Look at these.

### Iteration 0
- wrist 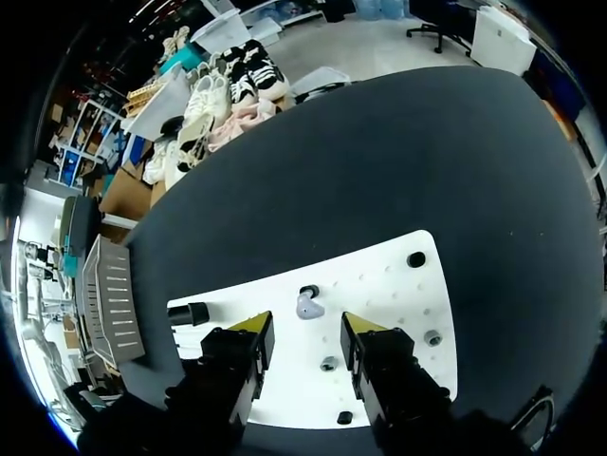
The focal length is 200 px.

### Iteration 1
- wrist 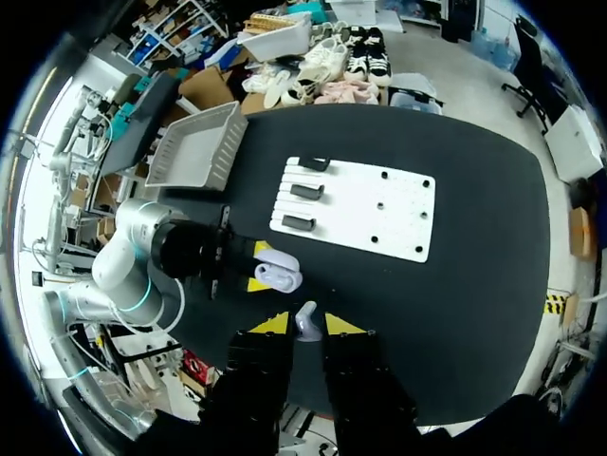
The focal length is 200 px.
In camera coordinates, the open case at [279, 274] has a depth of 20.8 cm.
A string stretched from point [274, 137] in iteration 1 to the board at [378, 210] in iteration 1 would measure 29.9 cm.
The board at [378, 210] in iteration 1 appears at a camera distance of 33.3 cm.
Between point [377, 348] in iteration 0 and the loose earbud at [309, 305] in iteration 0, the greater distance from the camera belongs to the loose earbud at [309, 305] in iteration 0.
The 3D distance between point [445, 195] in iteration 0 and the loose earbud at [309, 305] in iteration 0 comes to 13.6 cm.
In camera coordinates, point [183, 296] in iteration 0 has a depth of 20.7 cm.
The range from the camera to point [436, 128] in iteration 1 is 32.0 cm.
